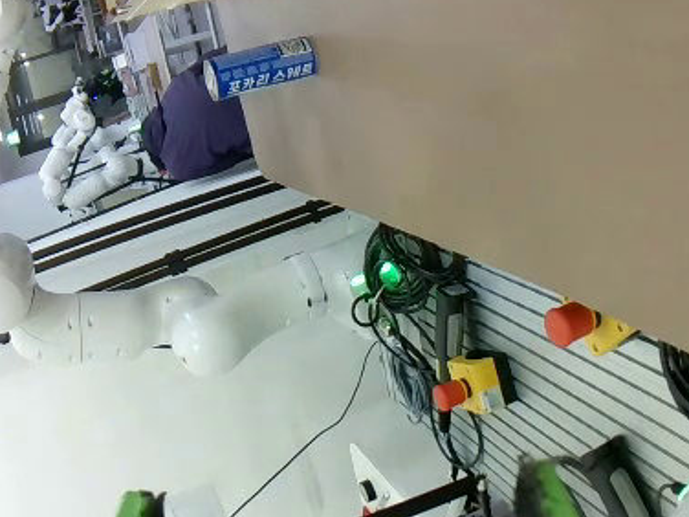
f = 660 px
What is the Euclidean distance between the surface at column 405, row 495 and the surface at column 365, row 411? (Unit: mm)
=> 276
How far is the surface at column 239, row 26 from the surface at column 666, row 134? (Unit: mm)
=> 849
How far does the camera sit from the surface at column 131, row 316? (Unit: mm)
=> 1033
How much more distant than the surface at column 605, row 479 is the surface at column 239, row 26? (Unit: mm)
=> 384
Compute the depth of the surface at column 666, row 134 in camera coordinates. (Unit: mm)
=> 352
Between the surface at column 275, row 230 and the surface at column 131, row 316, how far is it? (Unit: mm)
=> 794
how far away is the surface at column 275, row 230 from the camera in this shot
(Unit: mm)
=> 1792
